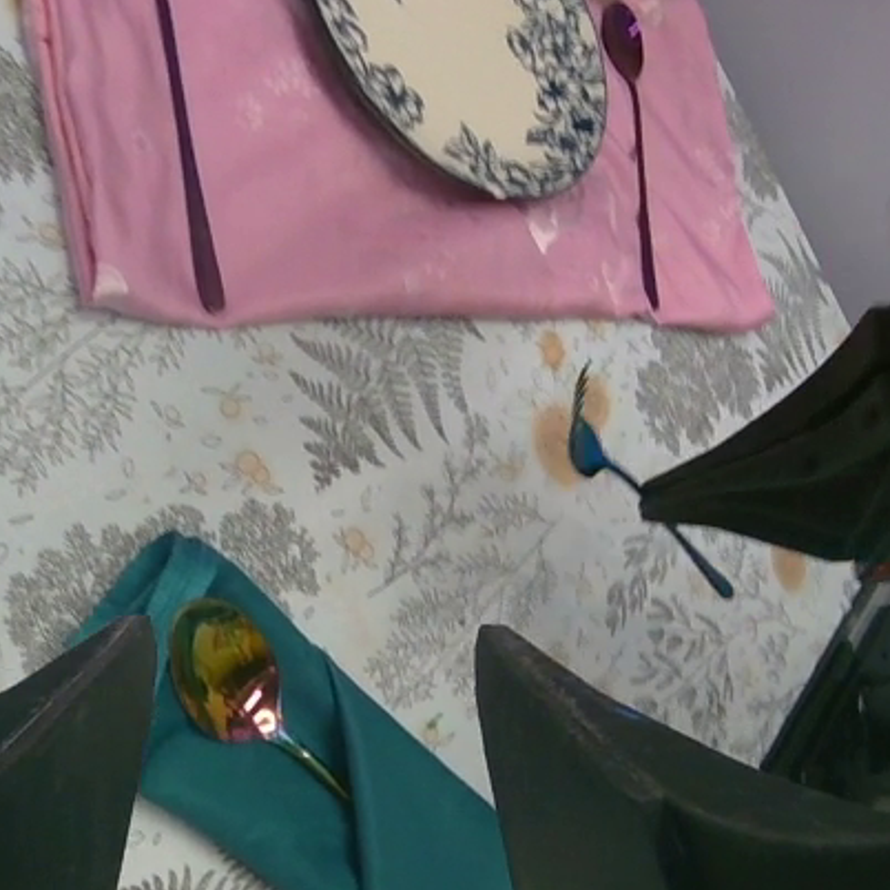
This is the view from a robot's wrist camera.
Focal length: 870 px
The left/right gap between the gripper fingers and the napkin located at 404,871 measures 3.5 centimetres to the right.
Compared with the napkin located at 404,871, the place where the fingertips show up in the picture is higher.
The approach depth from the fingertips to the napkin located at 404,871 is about 3.5 centimetres.
